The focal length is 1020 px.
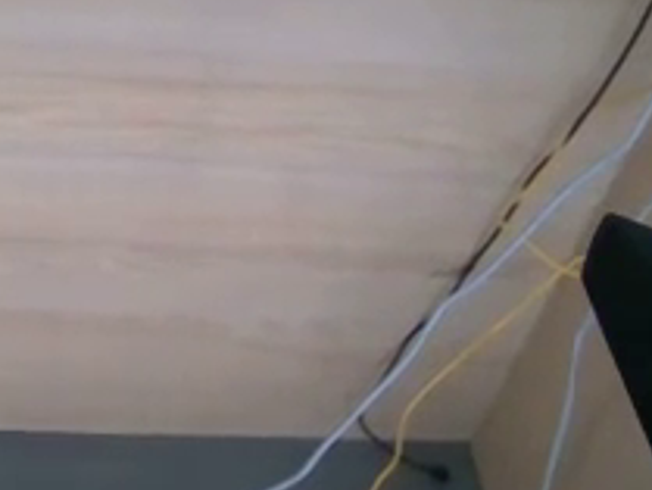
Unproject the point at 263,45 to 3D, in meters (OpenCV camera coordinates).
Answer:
(-0.056, -0.176, 0.932)

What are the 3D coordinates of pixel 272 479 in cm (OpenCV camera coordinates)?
(-6.6, 30.2, 131.1)

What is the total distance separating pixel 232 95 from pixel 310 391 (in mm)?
477

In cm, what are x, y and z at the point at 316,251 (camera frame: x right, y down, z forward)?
(-1.1, 1.0, 112.9)

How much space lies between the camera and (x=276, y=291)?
116.6cm

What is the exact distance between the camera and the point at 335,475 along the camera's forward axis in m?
1.336

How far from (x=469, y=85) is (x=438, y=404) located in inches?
19.14

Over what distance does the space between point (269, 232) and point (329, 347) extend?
21.6 cm

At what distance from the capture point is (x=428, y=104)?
1.021 meters

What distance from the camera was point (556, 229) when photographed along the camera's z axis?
116.3cm

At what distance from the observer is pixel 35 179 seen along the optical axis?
982mm

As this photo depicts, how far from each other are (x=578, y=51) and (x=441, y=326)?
1.222 feet

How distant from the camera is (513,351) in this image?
51.22 inches

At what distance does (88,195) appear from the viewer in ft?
3.313

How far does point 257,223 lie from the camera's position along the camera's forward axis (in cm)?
108.6

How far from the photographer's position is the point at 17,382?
46.85 inches

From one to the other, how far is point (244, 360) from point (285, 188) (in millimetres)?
272

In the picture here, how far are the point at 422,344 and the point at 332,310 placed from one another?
0.129 meters
